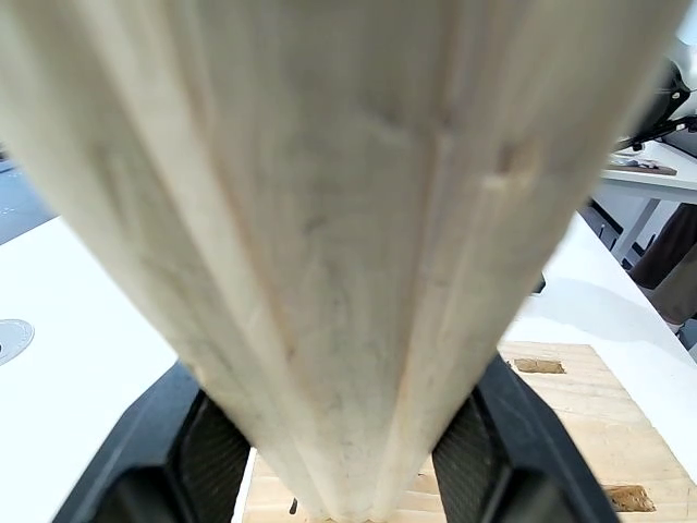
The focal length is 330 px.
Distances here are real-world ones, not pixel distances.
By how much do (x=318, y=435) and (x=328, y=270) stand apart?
3.6 cm

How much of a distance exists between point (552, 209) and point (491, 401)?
0.038m

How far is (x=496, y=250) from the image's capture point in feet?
0.145

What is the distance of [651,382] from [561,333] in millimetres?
74

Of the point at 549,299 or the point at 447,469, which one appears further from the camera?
the point at 549,299

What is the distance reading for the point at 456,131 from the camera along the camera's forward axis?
0.038 meters

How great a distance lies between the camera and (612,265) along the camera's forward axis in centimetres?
42.8

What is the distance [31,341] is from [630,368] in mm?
544

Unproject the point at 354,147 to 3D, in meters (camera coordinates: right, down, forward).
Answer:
(0.001, -0.016, 0.038)

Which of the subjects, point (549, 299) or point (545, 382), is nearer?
point (545, 382)

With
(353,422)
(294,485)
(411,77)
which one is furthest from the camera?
(294,485)

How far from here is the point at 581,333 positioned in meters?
0.323

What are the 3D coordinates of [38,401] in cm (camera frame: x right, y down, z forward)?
(-24.5, 9.2, 25.9)

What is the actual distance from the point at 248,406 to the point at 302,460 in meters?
0.020

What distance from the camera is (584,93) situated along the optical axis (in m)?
0.036

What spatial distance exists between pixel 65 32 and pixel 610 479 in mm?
271

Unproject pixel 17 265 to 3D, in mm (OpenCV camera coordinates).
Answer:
(-415, -26, 412)

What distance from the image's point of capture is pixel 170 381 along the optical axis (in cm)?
6.6

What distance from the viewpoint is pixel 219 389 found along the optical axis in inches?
2.39

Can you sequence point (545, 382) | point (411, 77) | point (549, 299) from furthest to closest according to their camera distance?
point (549, 299)
point (545, 382)
point (411, 77)

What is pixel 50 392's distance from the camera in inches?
10.49

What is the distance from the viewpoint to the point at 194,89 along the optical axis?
1.42 inches
